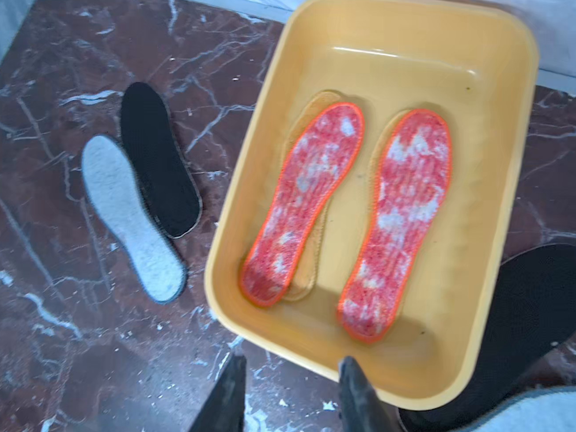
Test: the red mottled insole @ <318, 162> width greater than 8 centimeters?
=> No
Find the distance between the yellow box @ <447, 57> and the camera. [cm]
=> Roughly 34 centimeters
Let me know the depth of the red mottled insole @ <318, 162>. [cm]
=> Roughly 35 centimeters
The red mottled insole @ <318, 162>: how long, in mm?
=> Roughly 240 millimeters
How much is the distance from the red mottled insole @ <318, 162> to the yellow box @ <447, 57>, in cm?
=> Roughly 18 centimeters
